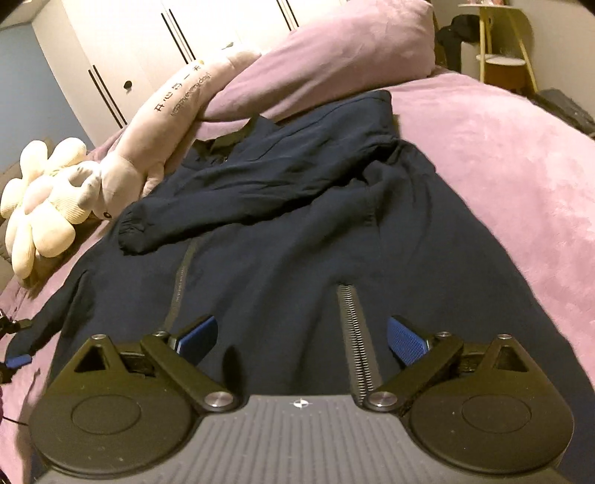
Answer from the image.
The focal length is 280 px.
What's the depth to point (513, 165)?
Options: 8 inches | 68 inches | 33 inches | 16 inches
8 inches
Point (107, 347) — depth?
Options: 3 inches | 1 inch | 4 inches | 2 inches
3 inches
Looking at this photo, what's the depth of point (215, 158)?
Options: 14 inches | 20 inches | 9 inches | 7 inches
20 inches
